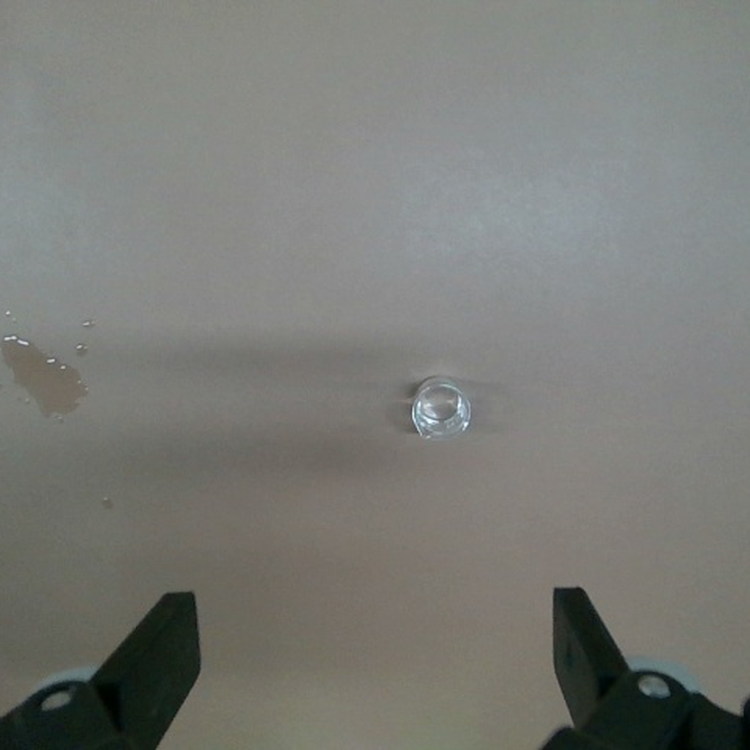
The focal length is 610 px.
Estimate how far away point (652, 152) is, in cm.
54.4
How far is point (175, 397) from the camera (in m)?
0.582
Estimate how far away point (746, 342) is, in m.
0.575
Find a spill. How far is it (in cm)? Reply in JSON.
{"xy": [50, 382], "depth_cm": 57.8}
